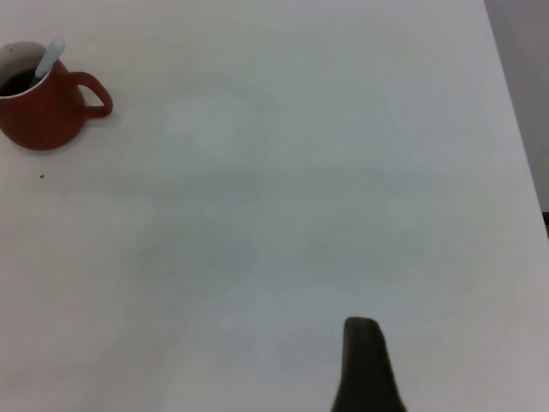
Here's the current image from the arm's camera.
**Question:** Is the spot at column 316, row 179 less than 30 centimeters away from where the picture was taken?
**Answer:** no

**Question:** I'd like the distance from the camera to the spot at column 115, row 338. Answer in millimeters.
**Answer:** 483 millimeters

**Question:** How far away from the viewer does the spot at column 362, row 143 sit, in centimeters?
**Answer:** 58.7 centimeters

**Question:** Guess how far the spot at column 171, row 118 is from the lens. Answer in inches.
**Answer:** 24.0 inches

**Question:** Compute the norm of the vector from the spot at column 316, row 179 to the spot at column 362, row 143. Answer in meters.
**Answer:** 0.072 meters

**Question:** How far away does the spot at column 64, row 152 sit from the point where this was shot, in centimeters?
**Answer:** 58.8 centimeters

